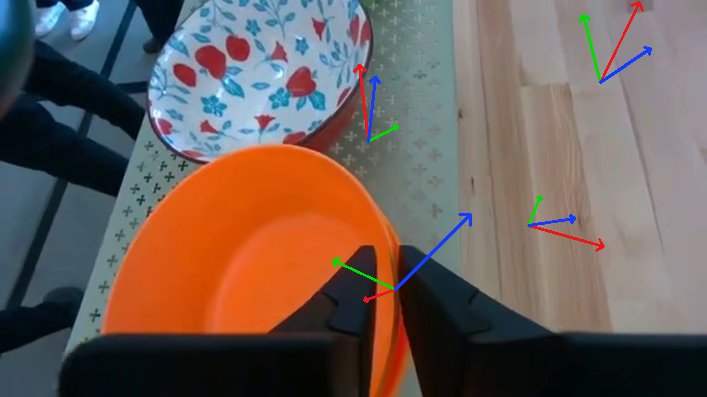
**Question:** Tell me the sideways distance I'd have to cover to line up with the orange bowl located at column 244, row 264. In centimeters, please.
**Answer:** Left by 5.8cm

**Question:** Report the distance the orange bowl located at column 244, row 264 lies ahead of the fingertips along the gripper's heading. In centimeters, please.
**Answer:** Approx. 3.7cm

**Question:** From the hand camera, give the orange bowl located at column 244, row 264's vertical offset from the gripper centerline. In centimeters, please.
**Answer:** Down by 2.2cm

